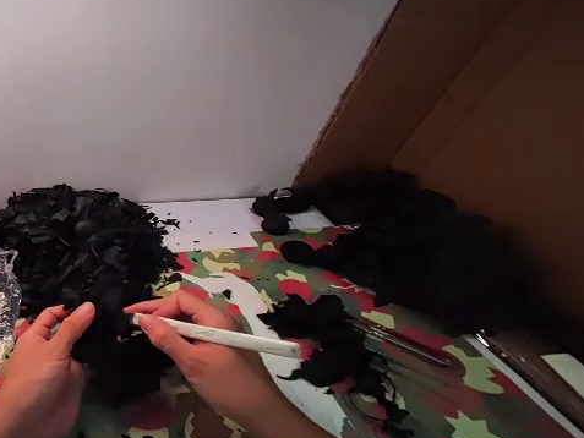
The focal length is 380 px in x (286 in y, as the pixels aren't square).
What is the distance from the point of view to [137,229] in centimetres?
49.8

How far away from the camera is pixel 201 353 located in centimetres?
29.7

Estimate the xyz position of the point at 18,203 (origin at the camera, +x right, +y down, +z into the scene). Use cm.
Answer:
(-34.7, -1.7, 42.8)

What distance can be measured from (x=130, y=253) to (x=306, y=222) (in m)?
0.300

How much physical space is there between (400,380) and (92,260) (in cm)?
33.8

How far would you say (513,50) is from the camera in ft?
1.796

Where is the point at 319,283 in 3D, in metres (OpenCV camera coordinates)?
(0.026, 0.105, 0.558)

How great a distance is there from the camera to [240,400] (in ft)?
0.965

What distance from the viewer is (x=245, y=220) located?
622 mm

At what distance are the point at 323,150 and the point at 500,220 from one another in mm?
224

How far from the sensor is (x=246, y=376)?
0.986 feet

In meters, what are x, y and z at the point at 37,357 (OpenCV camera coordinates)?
(-0.183, 0.147, 0.263)

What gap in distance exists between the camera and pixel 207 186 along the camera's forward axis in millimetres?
615

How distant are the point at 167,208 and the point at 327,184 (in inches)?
10.25

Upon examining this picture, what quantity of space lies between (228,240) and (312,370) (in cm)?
21.8

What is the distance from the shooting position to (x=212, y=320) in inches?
12.32

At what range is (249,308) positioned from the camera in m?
0.482

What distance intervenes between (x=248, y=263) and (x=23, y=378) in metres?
0.335
